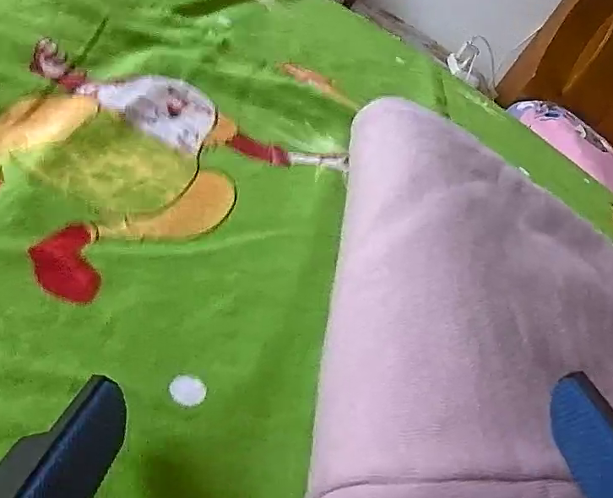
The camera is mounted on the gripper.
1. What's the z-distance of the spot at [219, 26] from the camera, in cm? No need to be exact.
Around 30 cm.
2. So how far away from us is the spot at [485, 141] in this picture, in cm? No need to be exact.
Its depth is about 42 cm.
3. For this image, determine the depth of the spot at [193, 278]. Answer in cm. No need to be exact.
16 cm or so.
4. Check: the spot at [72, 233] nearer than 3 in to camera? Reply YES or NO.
NO
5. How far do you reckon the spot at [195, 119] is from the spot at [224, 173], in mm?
Looks like 34 mm.
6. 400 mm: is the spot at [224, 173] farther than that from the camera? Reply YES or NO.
NO
